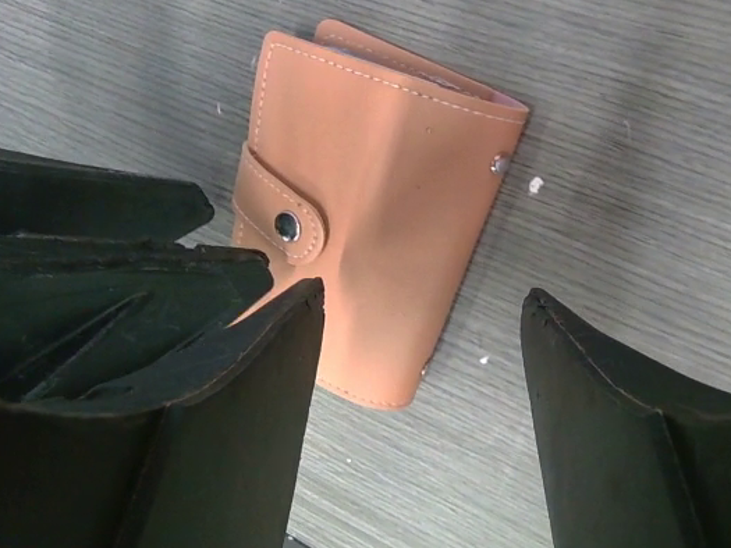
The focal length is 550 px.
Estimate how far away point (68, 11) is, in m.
0.203
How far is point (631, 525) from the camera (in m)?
0.071
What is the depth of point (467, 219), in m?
0.155
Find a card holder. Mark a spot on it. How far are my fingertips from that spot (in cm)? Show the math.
Where the fingertips would meet: at (419, 299), depth ≈ 14.9 cm
Card holder: at (376, 153), depth ≈ 15.0 cm
Forward = object depth - fingertip depth = 15.0 - 14.9 = 0.1 cm
Right of the fingertips ≈ -1.2 cm
Down from the fingertips ≈ -4.0 cm
Straight-line distance = √(forward² + right² + down²) = √(0.1² + (-1.2)² + (-4.0)²) = 4.2 cm
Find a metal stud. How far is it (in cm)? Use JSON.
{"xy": [286, 223], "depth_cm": 16.5}
